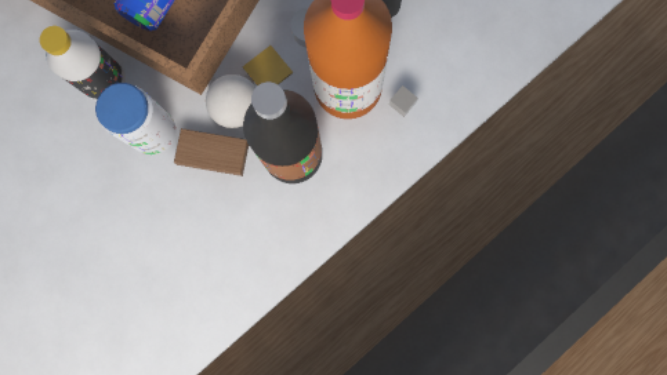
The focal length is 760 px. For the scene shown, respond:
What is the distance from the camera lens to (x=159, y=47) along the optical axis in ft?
3.219

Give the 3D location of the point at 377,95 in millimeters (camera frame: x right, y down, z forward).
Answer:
(54, -113, 922)

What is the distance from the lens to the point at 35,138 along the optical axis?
3.192 feet

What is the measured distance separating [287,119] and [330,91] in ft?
0.459

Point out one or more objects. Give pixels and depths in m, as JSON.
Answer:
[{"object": "block", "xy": [211, 152], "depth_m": 0.944}, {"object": "ball", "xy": [229, 99], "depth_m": 0.906}]

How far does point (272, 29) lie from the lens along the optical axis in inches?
38.75

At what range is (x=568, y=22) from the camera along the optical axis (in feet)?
3.207

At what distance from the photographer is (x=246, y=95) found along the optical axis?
91.3cm

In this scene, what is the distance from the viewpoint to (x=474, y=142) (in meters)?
1.882

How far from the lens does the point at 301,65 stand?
978 mm

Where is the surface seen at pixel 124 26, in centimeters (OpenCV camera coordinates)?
(-27.4, -21.2, 98.5)

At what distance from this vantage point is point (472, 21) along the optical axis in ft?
3.216
